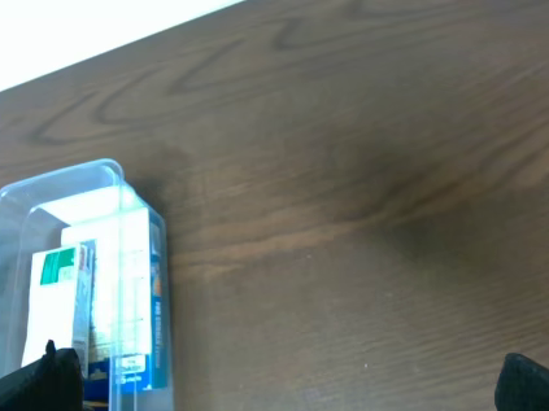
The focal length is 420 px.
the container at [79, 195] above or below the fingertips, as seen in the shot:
above
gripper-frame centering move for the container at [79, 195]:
left: 7.8 in; down: 2.4 in
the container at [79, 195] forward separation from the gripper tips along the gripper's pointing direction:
11.7 in
